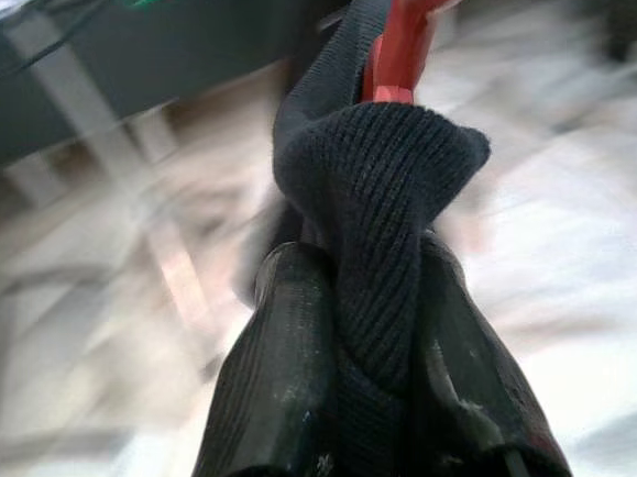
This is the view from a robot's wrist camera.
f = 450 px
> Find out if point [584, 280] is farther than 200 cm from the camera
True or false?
false
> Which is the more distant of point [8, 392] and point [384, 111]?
point [8, 392]
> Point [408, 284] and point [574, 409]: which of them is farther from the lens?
point [574, 409]
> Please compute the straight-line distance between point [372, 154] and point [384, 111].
approx. 0.7 cm
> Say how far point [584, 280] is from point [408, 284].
approx. 96.9 cm
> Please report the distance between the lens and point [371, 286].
approx. 6.2 cm
